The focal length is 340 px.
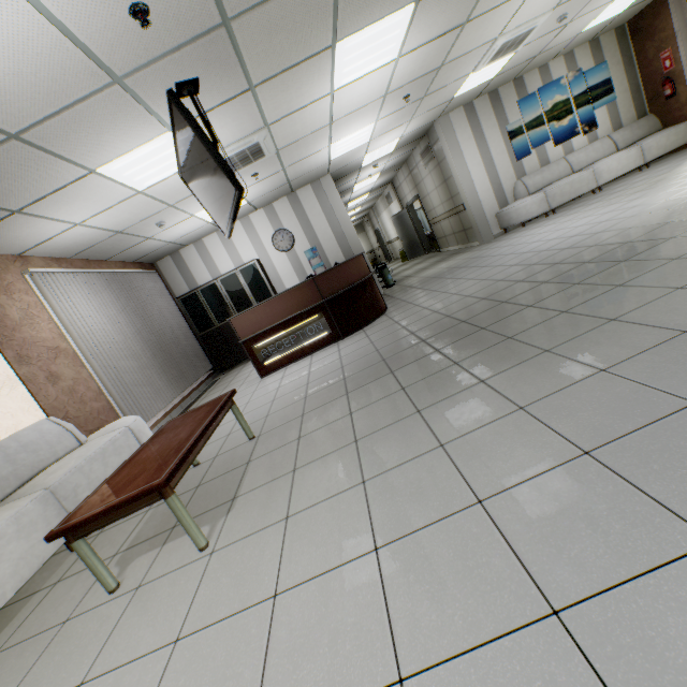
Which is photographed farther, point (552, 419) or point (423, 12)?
point (423, 12)

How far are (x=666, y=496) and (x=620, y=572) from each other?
0.34m

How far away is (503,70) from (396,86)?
3.56m

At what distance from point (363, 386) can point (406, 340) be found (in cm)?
108

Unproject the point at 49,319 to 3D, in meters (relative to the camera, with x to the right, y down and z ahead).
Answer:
(-4.21, -0.35, 4.93)

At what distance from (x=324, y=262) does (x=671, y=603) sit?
343 inches

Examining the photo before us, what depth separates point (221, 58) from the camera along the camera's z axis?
3.13m

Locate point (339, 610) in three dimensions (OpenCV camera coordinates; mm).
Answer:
(-15, 1031, 1328)

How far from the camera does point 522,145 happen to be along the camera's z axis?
8.70 meters

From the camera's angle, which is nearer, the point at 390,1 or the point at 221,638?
the point at 221,638

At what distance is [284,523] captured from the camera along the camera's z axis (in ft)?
6.51

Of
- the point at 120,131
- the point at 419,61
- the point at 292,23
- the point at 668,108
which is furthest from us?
the point at 668,108

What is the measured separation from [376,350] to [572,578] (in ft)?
11.3

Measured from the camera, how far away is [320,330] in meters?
5.95

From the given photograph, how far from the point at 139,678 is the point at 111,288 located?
6507 millimetres

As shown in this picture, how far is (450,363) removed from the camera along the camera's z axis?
2998mm

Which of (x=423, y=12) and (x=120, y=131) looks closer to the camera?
(x=120, y=131)

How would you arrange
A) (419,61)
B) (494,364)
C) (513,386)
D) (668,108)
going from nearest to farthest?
(513,386), (494,364), (419,61), (668,108)

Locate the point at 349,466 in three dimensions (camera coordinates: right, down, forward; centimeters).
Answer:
(4, 80, 223)

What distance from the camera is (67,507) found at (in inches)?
118

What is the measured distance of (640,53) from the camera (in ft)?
27.2

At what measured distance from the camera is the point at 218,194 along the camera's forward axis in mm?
3318

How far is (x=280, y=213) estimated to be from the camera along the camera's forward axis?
873 cm
